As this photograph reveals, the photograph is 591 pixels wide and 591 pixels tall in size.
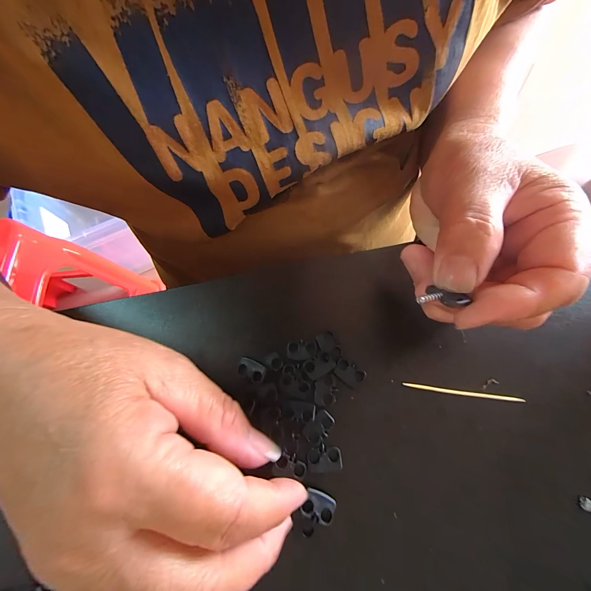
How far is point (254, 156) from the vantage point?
159mm

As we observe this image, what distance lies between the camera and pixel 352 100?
6.45 inches

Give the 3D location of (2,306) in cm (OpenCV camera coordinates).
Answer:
(-11.8, 0.4, 11.3)

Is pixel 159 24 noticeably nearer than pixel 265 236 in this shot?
Yes

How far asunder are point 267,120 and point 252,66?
0.025 metres

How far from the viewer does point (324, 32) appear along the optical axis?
146mm

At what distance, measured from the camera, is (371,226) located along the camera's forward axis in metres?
0.232

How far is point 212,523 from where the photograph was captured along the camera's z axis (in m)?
0.084

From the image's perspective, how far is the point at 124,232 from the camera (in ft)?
2.815

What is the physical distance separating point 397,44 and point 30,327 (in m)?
0.217

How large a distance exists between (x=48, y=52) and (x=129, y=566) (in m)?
0.194

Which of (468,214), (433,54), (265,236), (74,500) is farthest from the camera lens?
(265,236)

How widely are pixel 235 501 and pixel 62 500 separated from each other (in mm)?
47

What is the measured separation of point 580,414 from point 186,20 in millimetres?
282

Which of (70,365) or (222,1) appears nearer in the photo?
(70,365)

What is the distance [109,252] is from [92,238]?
140mm

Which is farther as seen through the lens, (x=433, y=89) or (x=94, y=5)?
(x=433, y=89)

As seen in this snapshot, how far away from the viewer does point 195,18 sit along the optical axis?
133 mm

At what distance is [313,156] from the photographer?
163 mm

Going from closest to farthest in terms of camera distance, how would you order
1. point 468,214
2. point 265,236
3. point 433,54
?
1. point 468,214
2. point 433,54
3. point 265,236

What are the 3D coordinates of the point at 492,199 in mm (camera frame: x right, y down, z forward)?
(85, -42, 121)

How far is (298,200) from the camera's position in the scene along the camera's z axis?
0.199 m

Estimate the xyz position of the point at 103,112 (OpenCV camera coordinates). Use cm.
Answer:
(-9.0, -8.6, 13.2)
